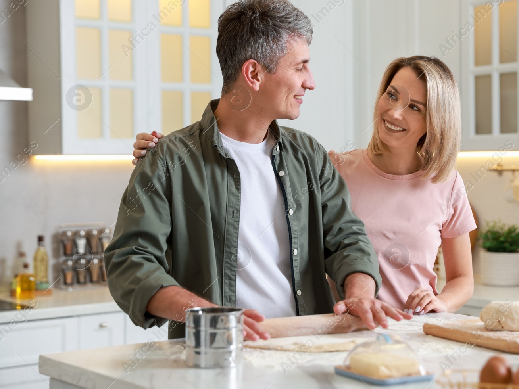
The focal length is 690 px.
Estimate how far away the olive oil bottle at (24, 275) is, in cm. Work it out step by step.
Opposite edges: (23, 252), (23, 299)
Physical span ≈ 19.1 cm
Apparent span = 299 - 252 = 47 px
Distance from the camera = focal length * physical span / apparent span = 690 * 19.1 / 47 = 280.4 cm
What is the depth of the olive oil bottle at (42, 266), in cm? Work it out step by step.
Opposite edges: (39, 235), (42, 290)
Physical span ≈ 23.9 cm
Apparent span = sqrt((42 - 39)^2 + (290 - 235)^2) = 55 px
Distance from the camera = focal length * physical span / apparent span = 690 * 23.9 / 55 = 299.8 cm
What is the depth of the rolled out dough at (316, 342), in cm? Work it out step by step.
Opposite edges: (243, 345), (374, 338)
Physical span ≈ 22.6 cm
Apparent span = sqrt((374 - 243)^2 + (345 - 338)^2) = 131 px
Distance from the camera = focal length * physical span / apparent span = 690 * 22.6 / 131 = 119.0 cm
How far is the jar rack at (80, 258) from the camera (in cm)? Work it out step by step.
Opposite edges: (83, 223), (83, 284)
Physical span ≈ 27.3 cm
Apparent span = 284 - 223 = 61 px
Distance from the camera = focal length * physical span / apparent span = 690 * 27.3 / 61 = 308.8 cm
